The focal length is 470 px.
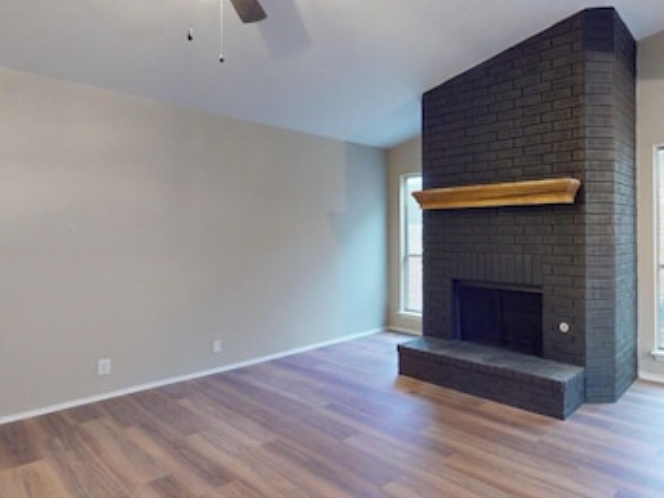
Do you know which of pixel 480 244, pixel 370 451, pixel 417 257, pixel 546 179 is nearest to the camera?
pixel 370 451

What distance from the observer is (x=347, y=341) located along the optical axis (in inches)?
222

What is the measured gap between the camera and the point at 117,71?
12.8 feet

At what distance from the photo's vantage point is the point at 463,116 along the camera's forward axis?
13.8 ft

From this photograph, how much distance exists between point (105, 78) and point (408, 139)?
3254mm

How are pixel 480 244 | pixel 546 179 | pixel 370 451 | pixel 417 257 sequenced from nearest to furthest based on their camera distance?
pixel 370 451
pixel 546 179
pixel 480 244
pixel 417 257

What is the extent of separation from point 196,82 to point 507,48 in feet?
8.32

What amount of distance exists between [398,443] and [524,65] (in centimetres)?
306

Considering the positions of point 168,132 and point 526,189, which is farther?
point 168,132

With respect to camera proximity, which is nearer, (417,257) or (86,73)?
(86,73)

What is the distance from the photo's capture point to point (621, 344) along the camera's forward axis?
3.29 meters

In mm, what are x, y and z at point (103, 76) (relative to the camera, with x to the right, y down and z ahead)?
(-1615, -1263, 3958)

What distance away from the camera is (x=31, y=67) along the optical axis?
380 cm

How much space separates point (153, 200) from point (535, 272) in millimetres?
3265

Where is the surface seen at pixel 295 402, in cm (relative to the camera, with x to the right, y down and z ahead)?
(-24, 120, 373)

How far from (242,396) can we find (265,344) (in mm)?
1107

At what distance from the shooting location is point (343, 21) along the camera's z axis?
11.0ft

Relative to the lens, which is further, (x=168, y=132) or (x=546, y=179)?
(x=168, y=132)

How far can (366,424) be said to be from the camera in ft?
10.4

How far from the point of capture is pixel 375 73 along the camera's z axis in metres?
4.07

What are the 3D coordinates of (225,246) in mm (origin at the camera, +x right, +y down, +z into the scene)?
(-941, -13, 4766)

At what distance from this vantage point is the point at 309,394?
387cm

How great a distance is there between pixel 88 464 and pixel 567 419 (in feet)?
9.75
